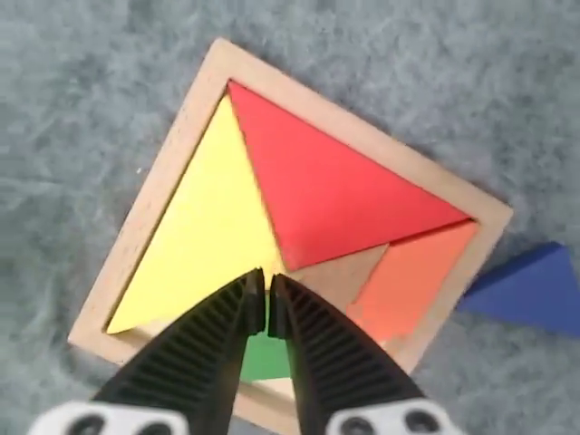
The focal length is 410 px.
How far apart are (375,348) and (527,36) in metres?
0.13

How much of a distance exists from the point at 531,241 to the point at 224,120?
0.13 metres

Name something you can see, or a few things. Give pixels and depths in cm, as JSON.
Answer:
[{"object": "wooden tray", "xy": [187, 137], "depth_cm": 14.4}]

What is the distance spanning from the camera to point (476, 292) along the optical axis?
0.16 meters

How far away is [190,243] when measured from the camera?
0.15 m

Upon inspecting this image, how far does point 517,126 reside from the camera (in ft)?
0.52

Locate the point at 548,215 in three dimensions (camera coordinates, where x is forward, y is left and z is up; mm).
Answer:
(166, -106, -1)

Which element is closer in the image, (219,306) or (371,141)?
(219,306)

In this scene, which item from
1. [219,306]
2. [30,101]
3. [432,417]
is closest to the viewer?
[432,417]

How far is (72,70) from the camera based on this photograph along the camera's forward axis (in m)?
0.14

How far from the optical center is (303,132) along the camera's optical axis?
14.7 centimetres

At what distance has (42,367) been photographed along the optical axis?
16.4cm

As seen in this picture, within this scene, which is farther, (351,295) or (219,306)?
(351,295)

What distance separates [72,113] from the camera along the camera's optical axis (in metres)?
0.15

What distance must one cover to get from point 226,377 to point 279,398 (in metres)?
0.09

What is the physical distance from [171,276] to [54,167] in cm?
5.7

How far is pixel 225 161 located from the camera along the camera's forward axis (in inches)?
5.79

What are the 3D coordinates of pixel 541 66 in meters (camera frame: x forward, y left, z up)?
(0.153, -0.095, 0.055)
